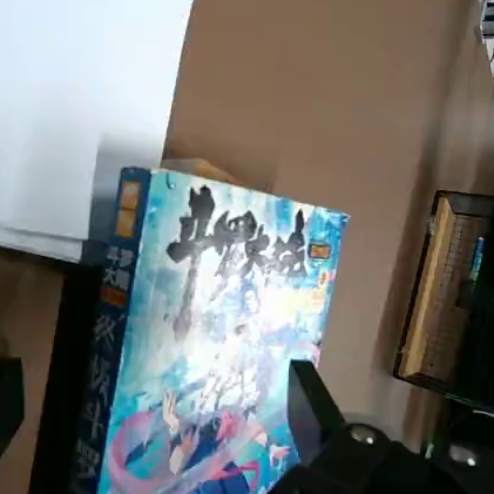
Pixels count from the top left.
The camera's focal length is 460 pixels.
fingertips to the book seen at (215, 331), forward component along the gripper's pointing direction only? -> ~2 centimeters
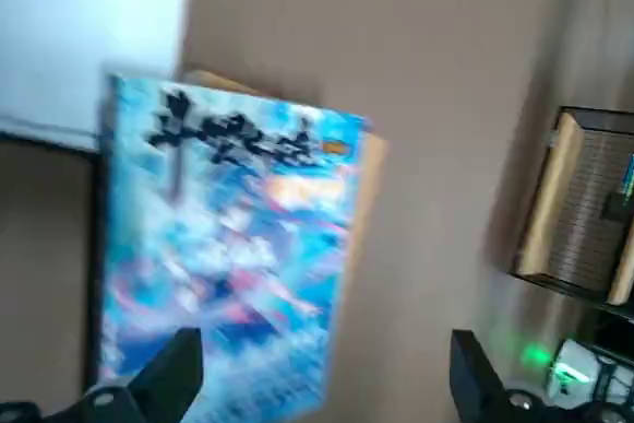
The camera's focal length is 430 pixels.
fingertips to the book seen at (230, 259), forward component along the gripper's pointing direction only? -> ~8 centimeters
